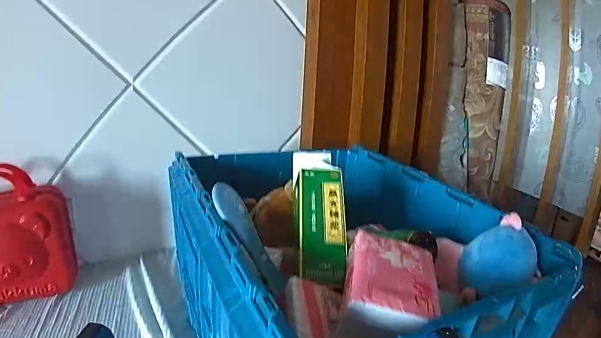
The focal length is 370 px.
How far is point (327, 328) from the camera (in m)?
0.320
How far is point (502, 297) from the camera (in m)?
0.284
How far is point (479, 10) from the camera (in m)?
1.001
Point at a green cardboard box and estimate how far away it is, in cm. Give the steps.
Location: (319, 197)
Opposite edges: (295, 230), (345, 227)
Span in the image = sqrt((345 - 295)^2 + (230 - 227)^2) = 50 px
True span ≈ 5.8 cm
Distance from the camera = focal length * true span / span in the image = 370 * 5.8 / 50 = 42.9 cm
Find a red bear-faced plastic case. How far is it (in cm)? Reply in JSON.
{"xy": [9, 244], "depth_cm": 62.0}
